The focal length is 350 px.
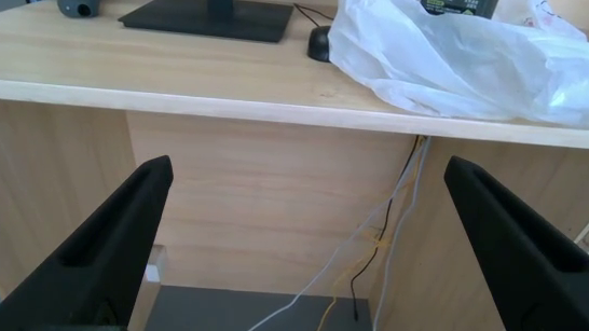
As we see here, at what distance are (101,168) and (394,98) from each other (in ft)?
2.161

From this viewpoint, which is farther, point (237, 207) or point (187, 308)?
point (187, 308)

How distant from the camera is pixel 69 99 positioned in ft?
1.015

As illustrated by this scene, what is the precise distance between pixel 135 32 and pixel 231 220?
641 mm

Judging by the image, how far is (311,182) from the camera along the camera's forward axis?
36.35 inches

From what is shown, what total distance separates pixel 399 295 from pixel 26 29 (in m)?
0.932

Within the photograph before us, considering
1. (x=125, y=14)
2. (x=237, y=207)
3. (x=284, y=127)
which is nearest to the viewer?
(x=125, y=14)

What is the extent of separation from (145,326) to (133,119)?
0.651 metres

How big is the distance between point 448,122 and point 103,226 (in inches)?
11.70

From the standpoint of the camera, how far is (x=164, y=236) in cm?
105.0

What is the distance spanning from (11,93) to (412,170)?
783 mm

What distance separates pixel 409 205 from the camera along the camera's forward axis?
892 millimetres

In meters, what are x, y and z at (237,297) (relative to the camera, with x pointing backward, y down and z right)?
(-1.141, 0.442, -0.190)

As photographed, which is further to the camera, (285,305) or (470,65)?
(285,305)

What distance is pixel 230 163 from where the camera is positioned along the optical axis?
0.891 m

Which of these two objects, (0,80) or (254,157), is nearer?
(0,80)

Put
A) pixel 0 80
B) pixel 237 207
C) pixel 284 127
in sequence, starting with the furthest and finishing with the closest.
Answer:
pixel 237 207 → pixel 284 127 → pixel 0 80

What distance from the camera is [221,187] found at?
0.935 metres

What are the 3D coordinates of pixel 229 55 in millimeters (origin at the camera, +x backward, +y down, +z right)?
(-415, -129, -77)

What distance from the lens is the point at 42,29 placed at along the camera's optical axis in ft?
1.439

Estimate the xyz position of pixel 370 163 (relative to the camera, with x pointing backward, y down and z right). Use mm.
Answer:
(-885, -3, 190)

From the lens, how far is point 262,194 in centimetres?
94.7

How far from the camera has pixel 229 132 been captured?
841 mm
